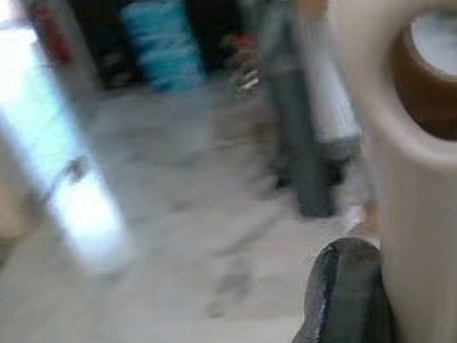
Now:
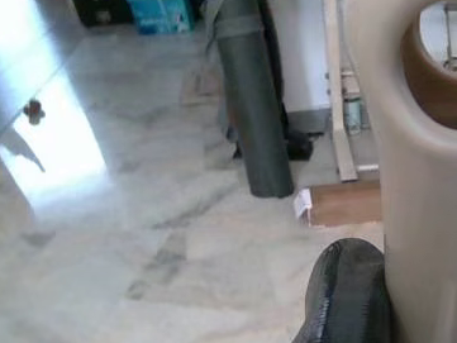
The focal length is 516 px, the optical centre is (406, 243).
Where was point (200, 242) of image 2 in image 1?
[263, 263]
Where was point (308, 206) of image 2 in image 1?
[358, 221]
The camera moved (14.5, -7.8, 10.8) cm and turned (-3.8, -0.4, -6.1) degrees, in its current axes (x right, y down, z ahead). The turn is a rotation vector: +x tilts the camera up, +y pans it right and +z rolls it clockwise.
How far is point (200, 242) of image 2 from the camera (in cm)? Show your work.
In image 1: (263, 263)
Lens distortion: small
Corrected for the turn = (263, 263) rotated by (3.8, 0.4, 6.1) degrees = (267, 214)
Parallax in x = 267 − 200 = 67 px
Pixels from centre = 267 − 406 = -139 px
Depth = (focal length × move right − pixels from centre × move ahead) / parallax = (516 × 14.5 − (-139) × 10.8) / 67 = (7482 − (-1501.2)) / 67 = 8983.2 / 67 = 134.1 cm
